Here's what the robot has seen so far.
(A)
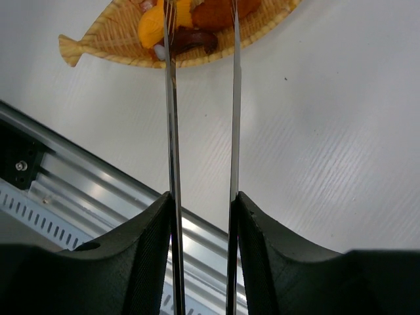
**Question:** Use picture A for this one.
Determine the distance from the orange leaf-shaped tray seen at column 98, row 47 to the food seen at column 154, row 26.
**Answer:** About 6.1 centimeters.

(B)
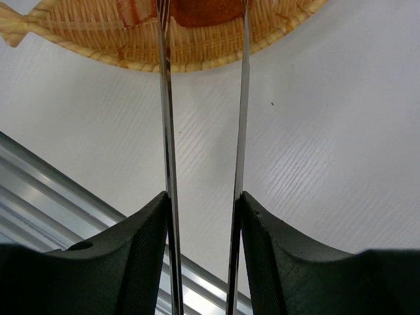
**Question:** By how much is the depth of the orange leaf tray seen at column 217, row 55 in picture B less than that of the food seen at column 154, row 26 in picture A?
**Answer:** 3.4 centimeters.

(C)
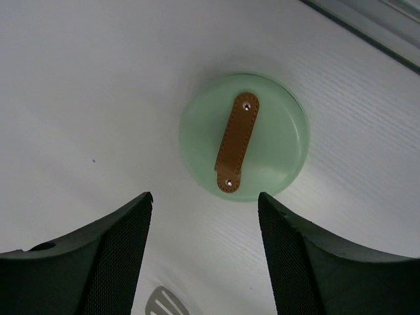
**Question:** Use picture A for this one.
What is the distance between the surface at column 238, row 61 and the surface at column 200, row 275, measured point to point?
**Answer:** About 25.1 centimeters.

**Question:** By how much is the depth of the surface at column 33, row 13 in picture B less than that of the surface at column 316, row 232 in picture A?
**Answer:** 8.6 centimeters.

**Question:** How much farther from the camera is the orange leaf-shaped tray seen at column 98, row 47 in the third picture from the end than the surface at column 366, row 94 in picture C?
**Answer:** 6.4 centimeters.

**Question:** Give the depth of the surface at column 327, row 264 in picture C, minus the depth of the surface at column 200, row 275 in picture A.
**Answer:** -24.8 centimeters.

